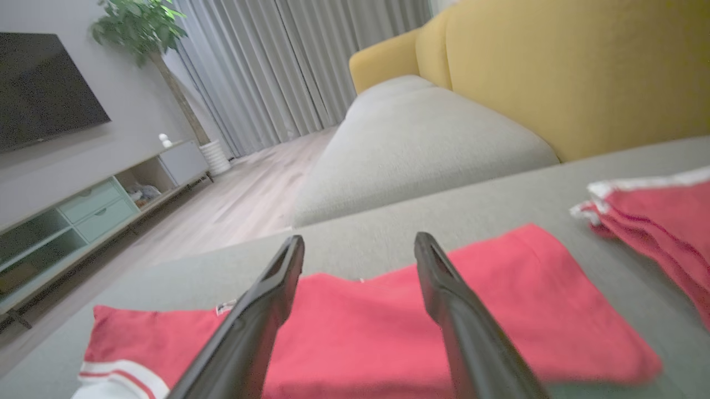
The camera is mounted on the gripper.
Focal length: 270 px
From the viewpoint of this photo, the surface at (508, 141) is 0.52 meters away.
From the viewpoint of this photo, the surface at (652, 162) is 0.29 meters away.
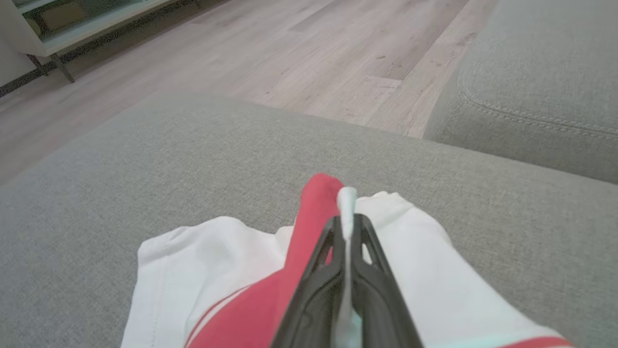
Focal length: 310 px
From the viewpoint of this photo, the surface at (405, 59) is 1.16 meters away.
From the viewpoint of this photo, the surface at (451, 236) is 0.17 meters away.
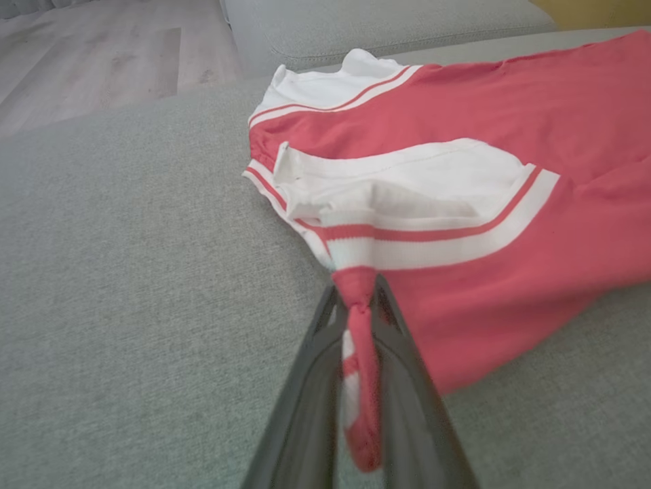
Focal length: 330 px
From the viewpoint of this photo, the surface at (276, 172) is 0.18 meters away.
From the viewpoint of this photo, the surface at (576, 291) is 0.13 meters away.
